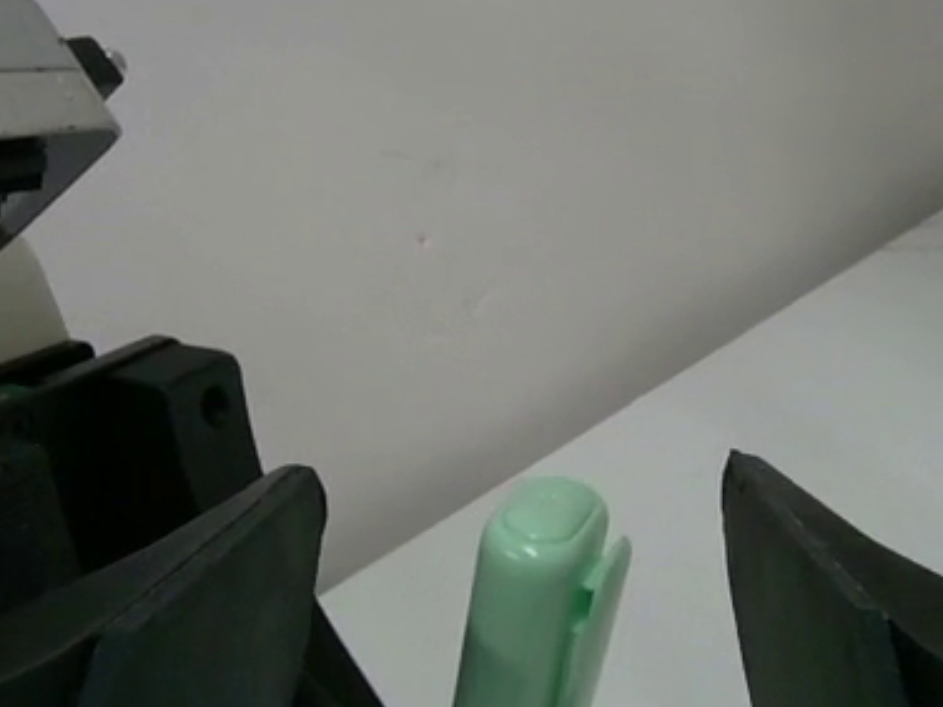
the green highlighter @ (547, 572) z distance from camera (centimetres) = 12.5
